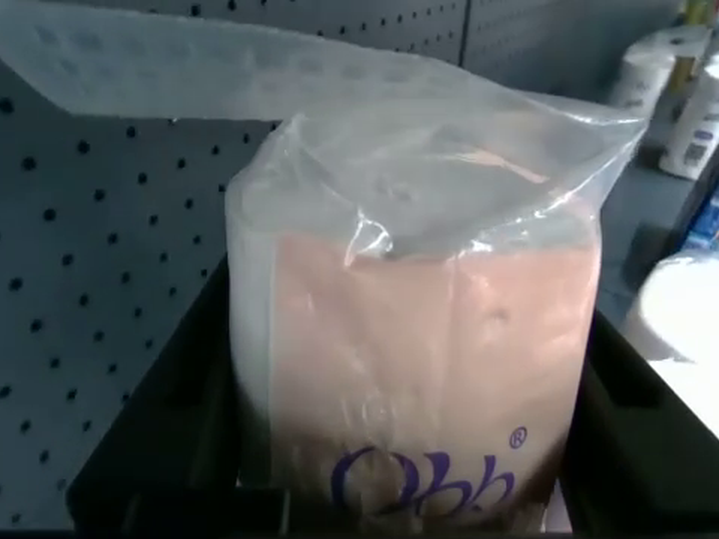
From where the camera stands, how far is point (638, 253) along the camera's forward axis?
0.616 meters

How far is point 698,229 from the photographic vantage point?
50.2 centimetres

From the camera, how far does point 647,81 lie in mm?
754

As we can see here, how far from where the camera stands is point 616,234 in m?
0.647

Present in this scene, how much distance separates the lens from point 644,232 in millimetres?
655

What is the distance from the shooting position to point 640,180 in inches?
30.53

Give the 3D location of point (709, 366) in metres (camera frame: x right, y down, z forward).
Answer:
(0.124, 0.034, 0.174)

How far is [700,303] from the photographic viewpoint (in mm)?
195

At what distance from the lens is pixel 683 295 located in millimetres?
199

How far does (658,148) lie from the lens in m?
0.840

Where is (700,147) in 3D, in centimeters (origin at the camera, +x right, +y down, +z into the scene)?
(52.4, -18.8, 75.7)

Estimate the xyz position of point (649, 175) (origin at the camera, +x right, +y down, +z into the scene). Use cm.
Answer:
(46.6, -15.1, 79.1)
